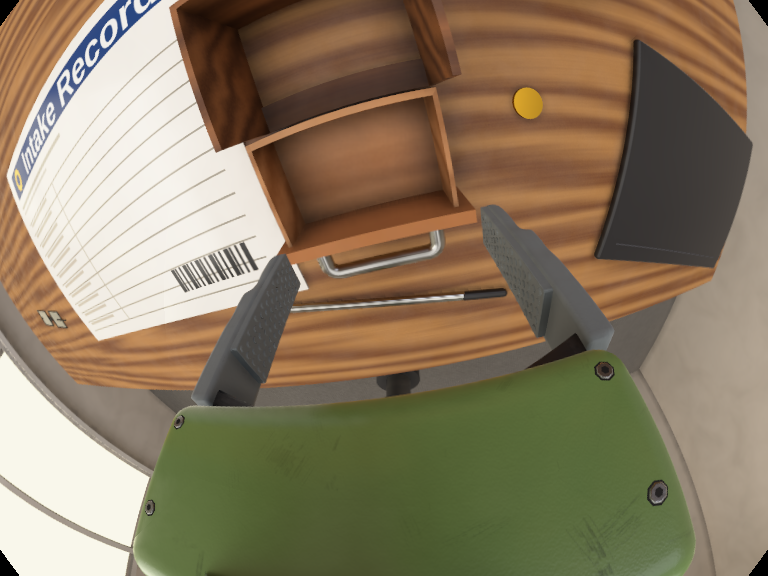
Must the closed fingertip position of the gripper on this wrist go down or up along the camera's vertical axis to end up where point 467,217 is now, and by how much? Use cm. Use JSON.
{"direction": "up", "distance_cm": 3.9}

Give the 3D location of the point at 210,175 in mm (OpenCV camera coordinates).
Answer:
(-207, -134, 271)

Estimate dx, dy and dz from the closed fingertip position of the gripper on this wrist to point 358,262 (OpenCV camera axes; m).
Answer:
(-0.026, -0.005, 0.144)

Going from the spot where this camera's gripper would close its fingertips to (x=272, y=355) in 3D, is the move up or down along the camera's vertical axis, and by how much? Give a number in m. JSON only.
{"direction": "down", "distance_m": 0.051}

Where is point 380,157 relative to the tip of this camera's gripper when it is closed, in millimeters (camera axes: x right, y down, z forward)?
(-3, -107, 111)

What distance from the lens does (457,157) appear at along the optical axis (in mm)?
272

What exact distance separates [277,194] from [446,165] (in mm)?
155

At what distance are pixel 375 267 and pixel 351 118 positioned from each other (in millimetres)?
152

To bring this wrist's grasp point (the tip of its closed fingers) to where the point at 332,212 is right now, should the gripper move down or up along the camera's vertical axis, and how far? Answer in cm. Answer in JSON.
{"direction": "up", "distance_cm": 6.0}

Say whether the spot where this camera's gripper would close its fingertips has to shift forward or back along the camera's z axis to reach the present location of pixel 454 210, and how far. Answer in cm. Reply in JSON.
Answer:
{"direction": "forward", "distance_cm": 8.5}

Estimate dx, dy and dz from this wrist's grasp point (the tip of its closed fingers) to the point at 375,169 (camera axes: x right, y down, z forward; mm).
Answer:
(-8, -97, 118)

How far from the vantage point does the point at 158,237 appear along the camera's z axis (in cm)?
31.5

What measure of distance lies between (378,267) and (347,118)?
0.15 m

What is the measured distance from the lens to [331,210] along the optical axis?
0.29 metres

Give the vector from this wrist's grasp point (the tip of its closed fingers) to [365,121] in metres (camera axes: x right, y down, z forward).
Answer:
(-0.017, -0.137, 0.089)

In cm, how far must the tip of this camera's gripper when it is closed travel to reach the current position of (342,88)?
19.3

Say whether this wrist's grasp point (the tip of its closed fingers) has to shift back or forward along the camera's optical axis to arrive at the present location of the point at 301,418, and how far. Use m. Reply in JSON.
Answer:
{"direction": "back", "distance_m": 0.096}

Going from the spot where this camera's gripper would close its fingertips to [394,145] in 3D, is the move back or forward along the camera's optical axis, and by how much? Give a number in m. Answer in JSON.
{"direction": "forward", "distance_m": 0.104}

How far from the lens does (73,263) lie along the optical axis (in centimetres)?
33.1

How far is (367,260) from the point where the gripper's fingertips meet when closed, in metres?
0.14
